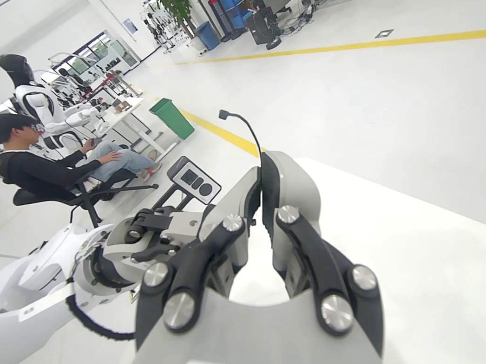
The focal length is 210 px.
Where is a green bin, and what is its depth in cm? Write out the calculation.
Position in the image: (164, 109)
Edge pixels: (157, 102), (191, 132)
Size in the image = sqrt((191 - 157)**2 + (132 - 102)**2) = 45 px
Physical size ~ 50.0 cm
Distance = focal length * physical size / size in the image = 210 * 50.0 / 45 = 233.3 cm
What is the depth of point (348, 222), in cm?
37.5
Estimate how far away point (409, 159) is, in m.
1.098
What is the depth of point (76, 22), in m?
4.809
